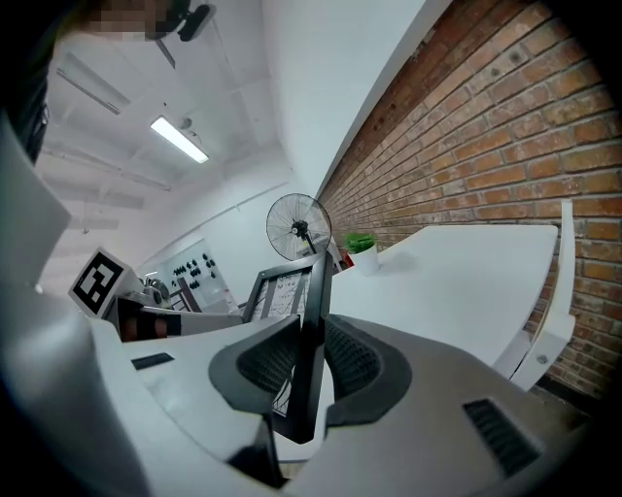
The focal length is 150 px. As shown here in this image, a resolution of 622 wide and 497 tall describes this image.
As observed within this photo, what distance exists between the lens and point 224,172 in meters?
2.912

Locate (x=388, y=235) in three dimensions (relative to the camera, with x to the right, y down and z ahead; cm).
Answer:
(61.5, -8.0, 109.0)

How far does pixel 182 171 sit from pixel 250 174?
5.484 feet

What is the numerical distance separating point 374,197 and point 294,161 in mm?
2032

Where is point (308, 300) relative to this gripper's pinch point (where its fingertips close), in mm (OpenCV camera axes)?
(5, -6, 13)

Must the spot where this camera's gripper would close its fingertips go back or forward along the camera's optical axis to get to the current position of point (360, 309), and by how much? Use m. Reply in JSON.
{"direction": "forward", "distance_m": 0.252}

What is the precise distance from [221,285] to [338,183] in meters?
4.961

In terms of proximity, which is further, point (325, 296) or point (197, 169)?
point (197, 169)

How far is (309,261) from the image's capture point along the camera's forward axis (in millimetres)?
139

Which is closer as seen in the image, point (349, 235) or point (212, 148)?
point (349, 235)

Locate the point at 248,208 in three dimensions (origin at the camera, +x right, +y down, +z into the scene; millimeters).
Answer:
(-1371, -819, 3040)

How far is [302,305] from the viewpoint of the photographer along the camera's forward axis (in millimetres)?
121

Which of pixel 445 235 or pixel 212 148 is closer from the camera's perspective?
pixel 445 235

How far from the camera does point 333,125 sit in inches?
32.57

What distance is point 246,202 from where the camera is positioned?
302.5 cm

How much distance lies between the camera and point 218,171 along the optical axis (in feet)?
9.492

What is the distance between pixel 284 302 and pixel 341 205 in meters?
1.791

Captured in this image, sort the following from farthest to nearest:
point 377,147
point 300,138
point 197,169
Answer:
1. point 197,169
2. point 300,138
3. point 377,147

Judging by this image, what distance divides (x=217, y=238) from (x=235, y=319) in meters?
3.551

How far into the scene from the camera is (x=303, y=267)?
139mm

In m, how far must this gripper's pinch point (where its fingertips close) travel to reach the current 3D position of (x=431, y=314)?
0.279

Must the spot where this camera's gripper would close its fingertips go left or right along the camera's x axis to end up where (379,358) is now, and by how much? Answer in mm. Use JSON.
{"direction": "right", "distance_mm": 38}

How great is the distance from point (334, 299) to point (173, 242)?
14.345ft

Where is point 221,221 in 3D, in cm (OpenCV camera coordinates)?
(-202.1, -53.4, 300.2)

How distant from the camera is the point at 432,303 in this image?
244 mm

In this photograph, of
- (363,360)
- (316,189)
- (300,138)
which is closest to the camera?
(363,360)

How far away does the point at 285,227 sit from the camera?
1.637m
